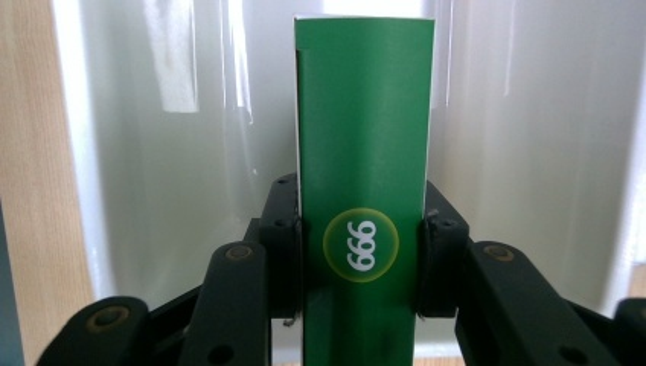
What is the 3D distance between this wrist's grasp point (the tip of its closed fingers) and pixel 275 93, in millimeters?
131

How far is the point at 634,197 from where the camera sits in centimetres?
20.9

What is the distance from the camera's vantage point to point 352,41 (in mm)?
69

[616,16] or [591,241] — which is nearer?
[616,16]

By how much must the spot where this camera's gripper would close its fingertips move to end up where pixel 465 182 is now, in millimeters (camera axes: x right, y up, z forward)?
(93, 7, 122)

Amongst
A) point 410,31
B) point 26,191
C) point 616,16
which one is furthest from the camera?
point 26,191

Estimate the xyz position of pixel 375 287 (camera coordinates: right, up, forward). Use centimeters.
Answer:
(1.3, -2.5, 8.0)

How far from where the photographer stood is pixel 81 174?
21.8cm

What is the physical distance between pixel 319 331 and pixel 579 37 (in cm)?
24.8

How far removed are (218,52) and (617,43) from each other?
24.9 cm

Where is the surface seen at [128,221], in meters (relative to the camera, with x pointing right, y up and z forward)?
(-0.131, -0.027, 0.223)

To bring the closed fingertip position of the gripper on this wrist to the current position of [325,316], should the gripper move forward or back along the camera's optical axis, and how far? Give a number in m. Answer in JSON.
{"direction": "back", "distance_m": 0.029}

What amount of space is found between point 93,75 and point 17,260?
0.468 feet

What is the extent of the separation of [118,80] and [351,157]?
19.9 centimetres

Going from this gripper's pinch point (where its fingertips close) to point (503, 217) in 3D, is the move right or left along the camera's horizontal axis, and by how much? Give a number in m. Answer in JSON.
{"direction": "right", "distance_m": 0.122}

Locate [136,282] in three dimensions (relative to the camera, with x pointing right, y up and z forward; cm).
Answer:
(-13.1, -7.1, 23.1)

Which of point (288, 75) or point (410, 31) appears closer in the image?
point (410, 31)

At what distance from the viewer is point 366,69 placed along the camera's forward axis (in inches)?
2.77

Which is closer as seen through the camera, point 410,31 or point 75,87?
point 410,31

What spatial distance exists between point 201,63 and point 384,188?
7.14 inches

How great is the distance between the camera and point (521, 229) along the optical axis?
0.781 ft

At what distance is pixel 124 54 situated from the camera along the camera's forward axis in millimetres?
207

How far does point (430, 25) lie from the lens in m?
0.07

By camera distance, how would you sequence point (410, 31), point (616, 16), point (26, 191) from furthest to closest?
1. point (26, 191)
2. point (616, 16)
3. point (410, 31)

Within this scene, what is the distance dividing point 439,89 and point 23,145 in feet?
0.92

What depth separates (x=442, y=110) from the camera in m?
0.22

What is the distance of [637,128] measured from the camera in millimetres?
202
